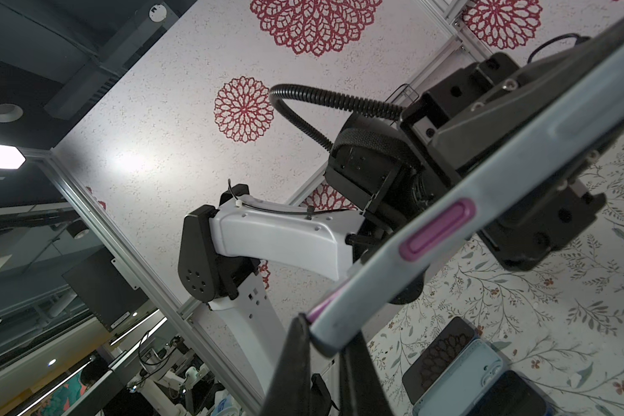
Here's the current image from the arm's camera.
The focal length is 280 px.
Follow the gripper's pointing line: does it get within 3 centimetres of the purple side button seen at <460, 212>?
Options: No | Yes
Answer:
No
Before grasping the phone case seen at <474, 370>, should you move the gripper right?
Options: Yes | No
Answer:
Yes
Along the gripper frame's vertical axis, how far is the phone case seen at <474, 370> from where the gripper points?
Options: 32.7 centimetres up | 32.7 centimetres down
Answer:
32.7 centimetres down
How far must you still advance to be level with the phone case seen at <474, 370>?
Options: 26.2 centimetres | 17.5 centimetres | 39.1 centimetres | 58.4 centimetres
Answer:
17.5 centimetres
